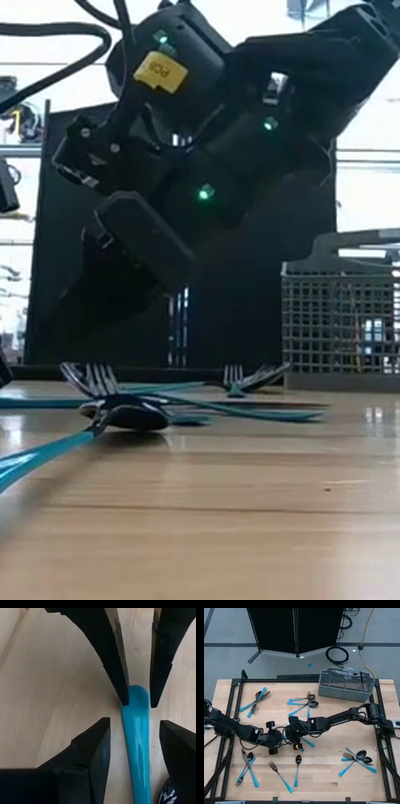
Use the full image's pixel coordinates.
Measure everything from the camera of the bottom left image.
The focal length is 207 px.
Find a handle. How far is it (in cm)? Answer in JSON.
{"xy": [135, 697], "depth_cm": 14.8}
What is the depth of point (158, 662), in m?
0.116
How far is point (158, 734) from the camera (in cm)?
14.5
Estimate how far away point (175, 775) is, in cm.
8.5
